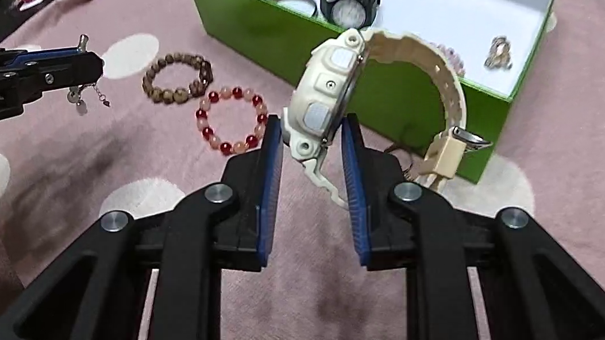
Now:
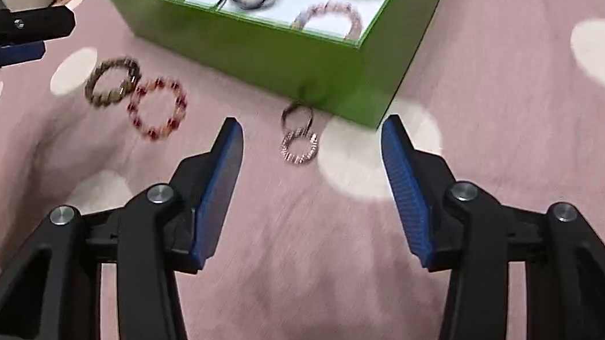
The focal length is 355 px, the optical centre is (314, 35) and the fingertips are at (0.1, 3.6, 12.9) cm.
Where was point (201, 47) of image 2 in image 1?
[289, 63]
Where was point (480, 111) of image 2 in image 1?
[569, 177]
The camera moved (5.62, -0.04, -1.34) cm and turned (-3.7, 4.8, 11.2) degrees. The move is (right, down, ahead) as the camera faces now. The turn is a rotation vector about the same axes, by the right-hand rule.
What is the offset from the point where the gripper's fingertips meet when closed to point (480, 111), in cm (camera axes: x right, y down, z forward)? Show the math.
In image 1: (569, 177)
Lens distortion: too large to triangulate
Estimated depth ~ 19.6 cm
Right of the camera ~ 10.2 cm
Down from the camera ~ 4.7 cm
Offset = (right, down, depth) - fingertips = (10.2, 4.7, 19.6) - (0.1, 3.6, 12.9) = (10.1, 1.1, 6.7) cm
If I closed now, would that point be between the fingertips? no
